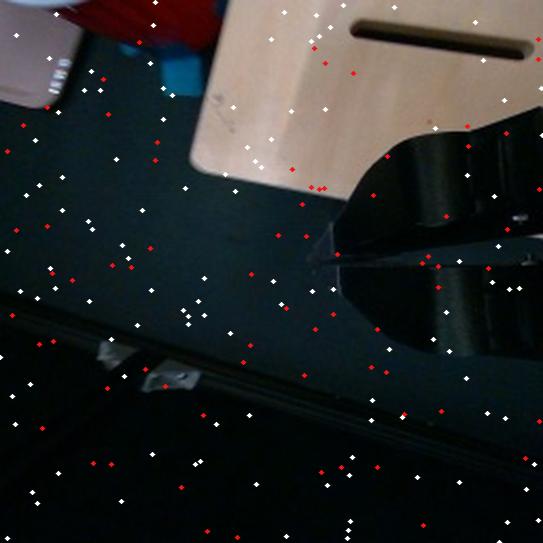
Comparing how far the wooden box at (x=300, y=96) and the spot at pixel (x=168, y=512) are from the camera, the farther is the spot at pixel (x=168, y=512).
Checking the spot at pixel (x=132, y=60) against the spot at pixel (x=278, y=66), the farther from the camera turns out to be the spot at pixel (x=132, y=60).
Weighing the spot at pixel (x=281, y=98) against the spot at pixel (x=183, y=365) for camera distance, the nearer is the spot at pixel (x=281, y=98).
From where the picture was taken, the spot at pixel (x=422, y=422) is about 35 cm away.
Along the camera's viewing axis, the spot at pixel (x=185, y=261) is 35 cm out.
